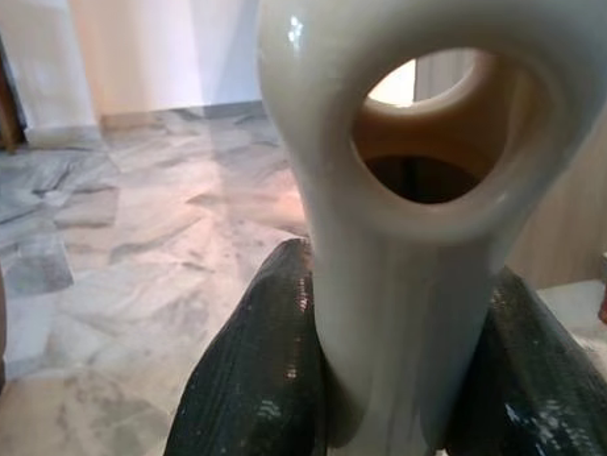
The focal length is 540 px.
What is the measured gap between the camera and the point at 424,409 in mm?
68

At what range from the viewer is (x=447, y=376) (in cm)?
6.5

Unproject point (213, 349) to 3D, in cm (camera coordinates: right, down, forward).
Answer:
(-1.2, 1.6, 7.1)

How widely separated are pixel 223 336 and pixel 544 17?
2.19 inches

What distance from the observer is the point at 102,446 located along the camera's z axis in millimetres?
1054

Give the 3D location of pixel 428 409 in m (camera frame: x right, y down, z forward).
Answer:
(0.016, 0.023, 0.068)

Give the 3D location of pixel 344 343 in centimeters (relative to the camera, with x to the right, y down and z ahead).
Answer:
(0.5, 1.3, 6.3)

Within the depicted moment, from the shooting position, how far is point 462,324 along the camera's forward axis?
0.060m

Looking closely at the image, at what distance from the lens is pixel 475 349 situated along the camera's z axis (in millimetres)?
71

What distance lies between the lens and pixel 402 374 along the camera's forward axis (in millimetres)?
62

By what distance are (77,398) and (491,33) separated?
4.163ft

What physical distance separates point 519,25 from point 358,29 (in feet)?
0.060

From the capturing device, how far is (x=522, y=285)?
7.7 cm

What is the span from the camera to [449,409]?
2.85 inches

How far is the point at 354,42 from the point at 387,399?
0.043 m

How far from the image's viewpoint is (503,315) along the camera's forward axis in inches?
2.79

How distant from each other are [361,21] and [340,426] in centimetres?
5.1
